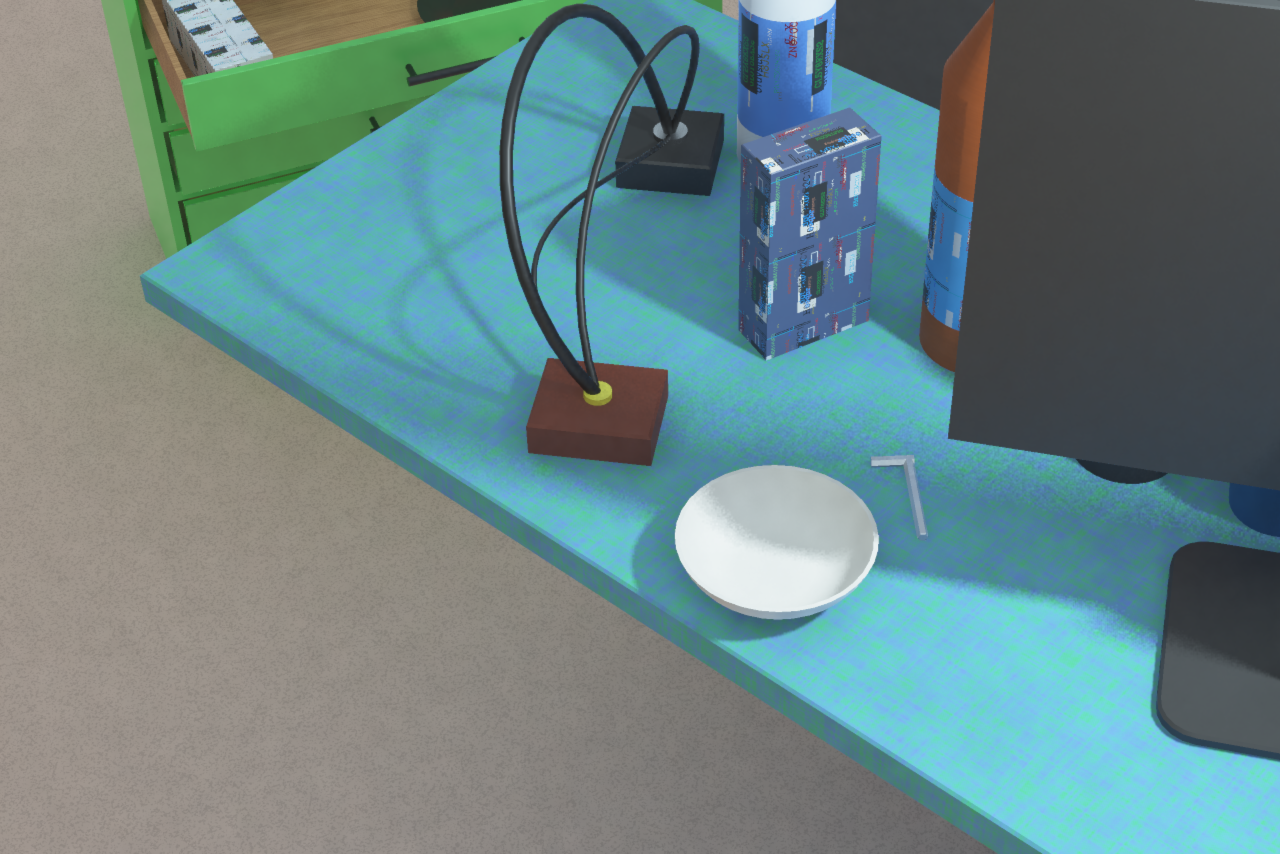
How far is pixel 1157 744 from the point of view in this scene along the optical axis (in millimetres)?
1294

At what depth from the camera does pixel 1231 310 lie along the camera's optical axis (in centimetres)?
116.6

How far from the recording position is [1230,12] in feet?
3.429

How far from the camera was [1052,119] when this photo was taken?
1112 mm

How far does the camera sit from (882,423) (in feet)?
4.951

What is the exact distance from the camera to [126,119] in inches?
127.52

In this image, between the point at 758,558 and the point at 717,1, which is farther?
the point at 717,1

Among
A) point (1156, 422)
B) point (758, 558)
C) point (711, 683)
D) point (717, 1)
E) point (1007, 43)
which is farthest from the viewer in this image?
point (717, 1)

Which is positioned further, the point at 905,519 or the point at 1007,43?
the point at 905,519

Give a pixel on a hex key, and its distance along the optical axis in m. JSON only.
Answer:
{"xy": [911, 485], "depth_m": 1.453}

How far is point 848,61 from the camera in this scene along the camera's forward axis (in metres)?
2.101

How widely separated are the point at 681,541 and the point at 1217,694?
35.1cm

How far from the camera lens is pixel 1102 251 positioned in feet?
3.810

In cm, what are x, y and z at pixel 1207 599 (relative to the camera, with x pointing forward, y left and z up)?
(136.7, -36.7, -11.2)

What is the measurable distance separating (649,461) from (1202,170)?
0.493 meters

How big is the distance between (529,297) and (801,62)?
1.133 feet

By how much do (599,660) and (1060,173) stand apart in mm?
1382

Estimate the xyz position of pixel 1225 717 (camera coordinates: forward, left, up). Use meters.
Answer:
(1.296, -0.359, -0.178)
